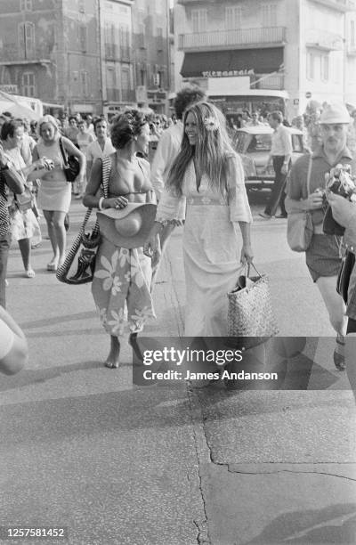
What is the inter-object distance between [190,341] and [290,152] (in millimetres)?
10948

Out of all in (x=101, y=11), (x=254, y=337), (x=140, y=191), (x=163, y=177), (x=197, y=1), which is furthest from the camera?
(x=101, y=11)

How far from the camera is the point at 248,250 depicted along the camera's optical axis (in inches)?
224

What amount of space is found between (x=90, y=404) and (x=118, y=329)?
2.90 feet

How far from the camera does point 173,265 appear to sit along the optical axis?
10.6 metres

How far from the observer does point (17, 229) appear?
962 centimetres

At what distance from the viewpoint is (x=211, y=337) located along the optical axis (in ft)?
18.5

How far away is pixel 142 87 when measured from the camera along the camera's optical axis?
228 feet

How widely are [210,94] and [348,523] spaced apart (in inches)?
733

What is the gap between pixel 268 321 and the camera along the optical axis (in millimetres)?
5574

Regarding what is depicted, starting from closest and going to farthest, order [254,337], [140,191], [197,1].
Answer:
[254,337], [140,191], [197,1]

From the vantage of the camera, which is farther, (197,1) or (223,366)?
(197,1)

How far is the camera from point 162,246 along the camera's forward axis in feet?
25.7

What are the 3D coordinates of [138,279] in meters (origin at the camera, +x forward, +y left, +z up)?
(6.23, 0.26, -0.04)

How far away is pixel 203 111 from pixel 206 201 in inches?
20.6

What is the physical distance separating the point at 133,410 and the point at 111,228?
142cm

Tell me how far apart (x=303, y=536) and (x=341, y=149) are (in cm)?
279

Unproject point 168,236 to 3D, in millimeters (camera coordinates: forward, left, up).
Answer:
(7840, 77, 298)

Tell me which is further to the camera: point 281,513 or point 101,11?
point 101,11

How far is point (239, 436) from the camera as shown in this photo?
4.79 m

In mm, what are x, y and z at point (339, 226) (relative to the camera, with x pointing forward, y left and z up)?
(4016, -684, 194)

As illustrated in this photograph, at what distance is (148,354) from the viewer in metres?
6.40

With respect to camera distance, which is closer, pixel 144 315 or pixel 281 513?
pixel 281 513
